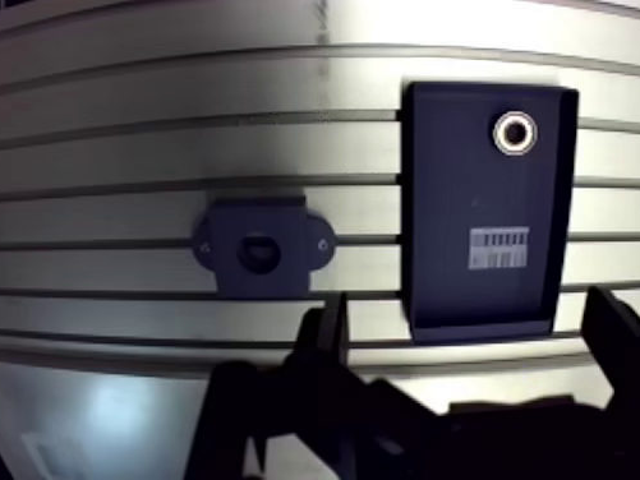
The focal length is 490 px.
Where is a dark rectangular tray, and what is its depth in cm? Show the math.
Location: (482, 192)
Edge pixels: (401, 213), (569, 213)
Size in the image = 569 - 401 = 168 px
Physical size ≈ 13.5 cm
Distance from the camera = focal length * physical size / size in the image = 490 * 13.5 / 168 = 39.4 cm
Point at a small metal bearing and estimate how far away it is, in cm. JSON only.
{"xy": [516, 133], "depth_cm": 36.4}
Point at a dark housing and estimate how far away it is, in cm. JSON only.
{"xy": [262, 249], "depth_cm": 38.4}
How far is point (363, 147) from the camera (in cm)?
37.0
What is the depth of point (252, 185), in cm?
37.9
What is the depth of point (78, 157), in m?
0.35
